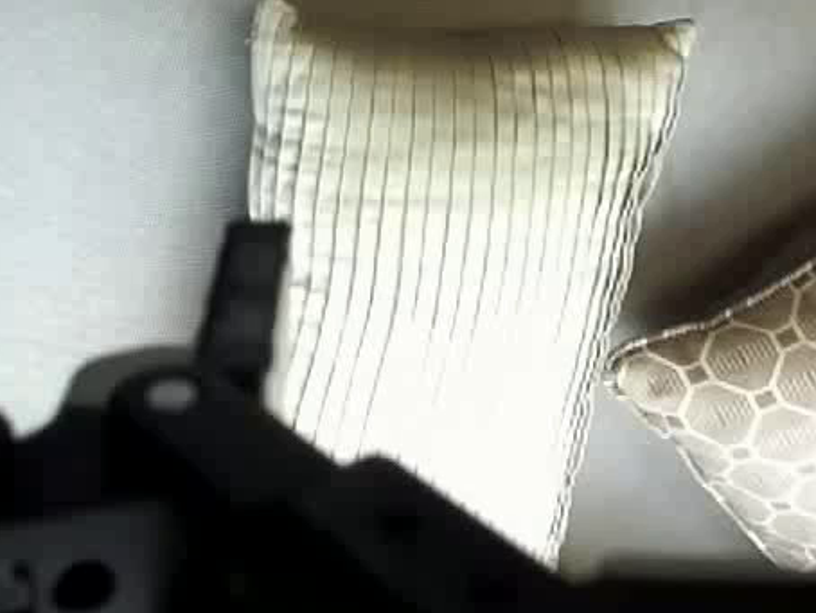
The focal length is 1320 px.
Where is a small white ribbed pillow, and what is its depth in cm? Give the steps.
Position in the image: (459, 144)
Endpoints: (250, 193), (620, 293)
Span in the image = √((620 - 250)² + (293 - 193)²) = 383 px
True span ≈ 24.1 cm
Distance = focal length × true span / span in the image = 1320 × 24.1 / 383 = 83.1 cm
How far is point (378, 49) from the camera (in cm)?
79.1
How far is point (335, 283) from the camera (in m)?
0.78
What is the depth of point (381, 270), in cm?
77.6
